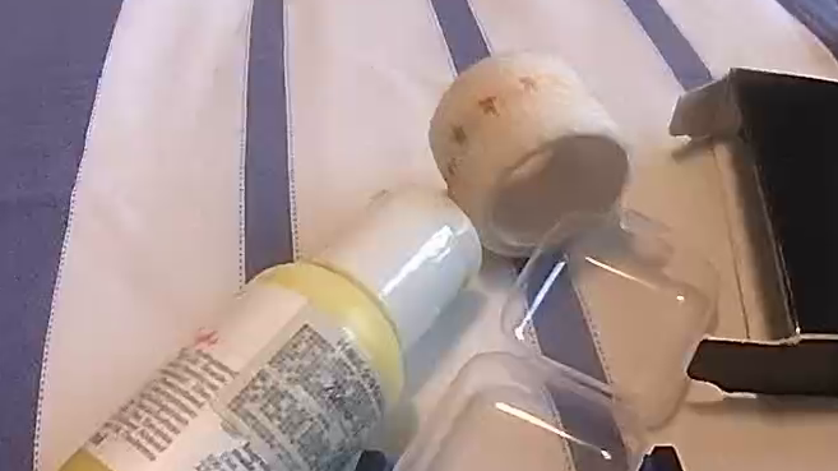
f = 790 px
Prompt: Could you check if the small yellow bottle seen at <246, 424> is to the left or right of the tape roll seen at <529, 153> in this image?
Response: Left.

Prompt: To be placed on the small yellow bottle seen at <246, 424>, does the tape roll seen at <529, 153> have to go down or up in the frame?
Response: Down.

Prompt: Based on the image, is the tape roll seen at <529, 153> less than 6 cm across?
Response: Yep.

